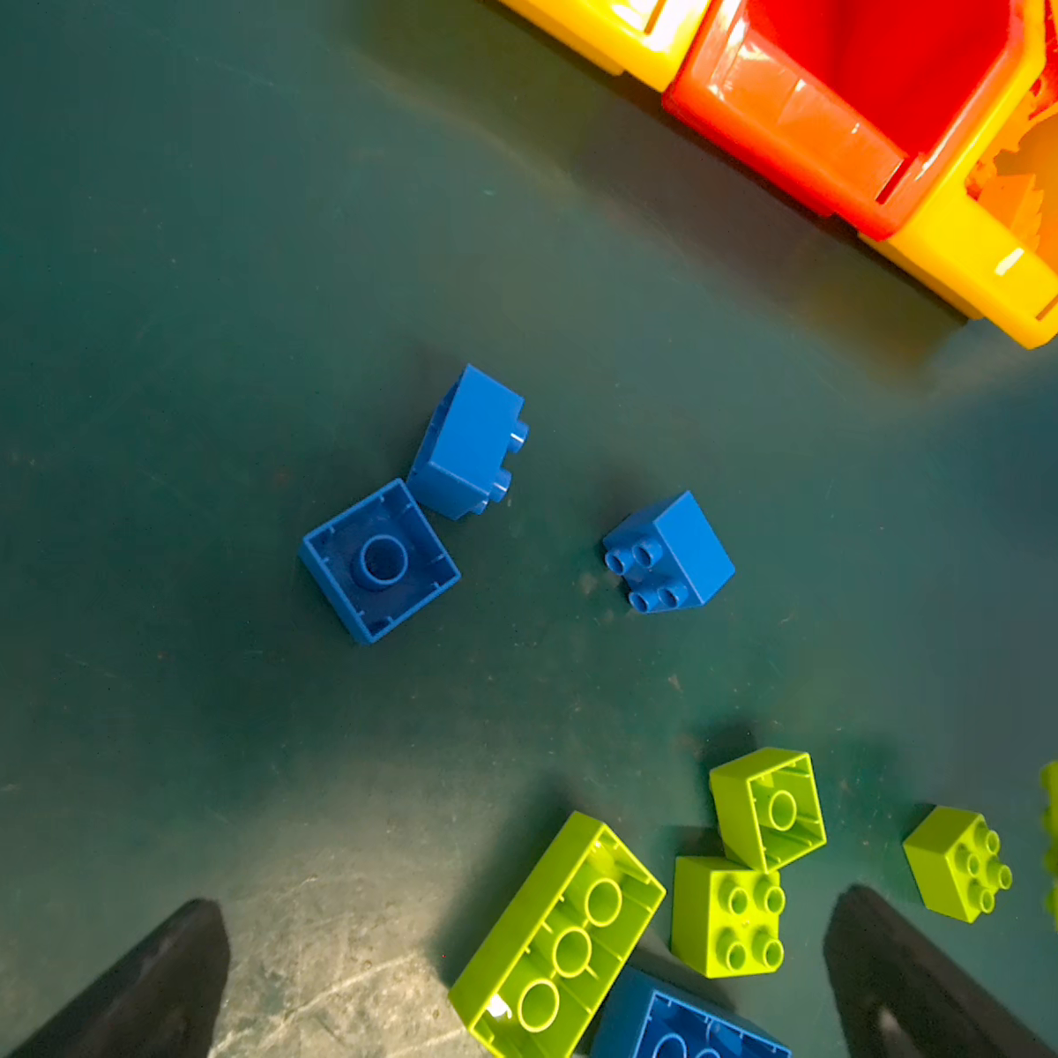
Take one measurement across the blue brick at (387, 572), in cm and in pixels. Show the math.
Real size ≈ 3.3 cm
Opposite edges: (346, 511), (413, 612)
Size in the image = √((413 - 346)² + (612 - 511)²) = 121 px
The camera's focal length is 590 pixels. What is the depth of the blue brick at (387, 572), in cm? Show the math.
Distance from the camera = focal length · real size / size in the image = 590 · 3.3 / 121 = 16.1 cm
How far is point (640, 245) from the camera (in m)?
0.24
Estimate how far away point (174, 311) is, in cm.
16.7
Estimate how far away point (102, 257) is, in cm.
16.2
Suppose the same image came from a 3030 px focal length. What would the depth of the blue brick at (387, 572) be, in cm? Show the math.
Distance from the camera = focal length · real size / size in the image = 3030 · 3.3 / 121 = 82.6 cm
